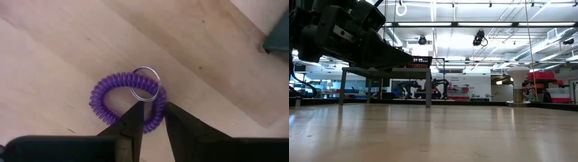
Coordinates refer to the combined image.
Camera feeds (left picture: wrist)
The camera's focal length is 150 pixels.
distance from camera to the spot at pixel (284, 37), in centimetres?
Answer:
8.1 cm
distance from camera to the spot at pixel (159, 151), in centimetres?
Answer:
12.2 cm
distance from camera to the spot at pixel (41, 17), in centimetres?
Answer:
9.1 cm
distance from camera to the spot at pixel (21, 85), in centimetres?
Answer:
10.7 cm
